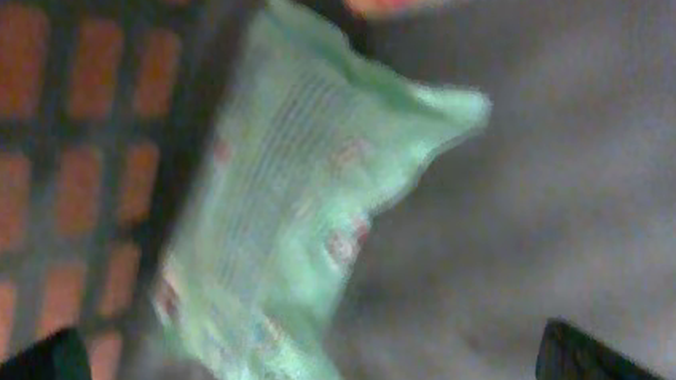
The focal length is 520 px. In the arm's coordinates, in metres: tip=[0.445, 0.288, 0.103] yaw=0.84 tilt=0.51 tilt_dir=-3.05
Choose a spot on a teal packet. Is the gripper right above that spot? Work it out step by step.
Teal packet: pixel (300, 120)
Spot straight below the gripper: (406, 251)
Error right in the picture: about -0.020 m
Error up in the picture: about 0.042 m
Picture right, in the arm's axes = (cos(yaw), sin(yaw)) = (cos(0.84), sin(0.84)) = (0.667, 0.745)
Picture up, in the arm's axes = (-sin(yaw), cos(yaw)) = (-0.745, 0.667)
Move = error right * picture right + error up * picture up = -0.020 * (0.667, 0.745) + 0.042 * (-0.745, 0.667) = (-0.045, 0.013) m
New position = tip + move = (0.445, 0.288) + (-0.045, 0.013) = (0.400, 0.301) m
Length of the move = sqrt((-0.045)^2 + 0.013^2) = 0.047 m
Lined up (within 0.02 m)? 0.047 >= 0.02, so no
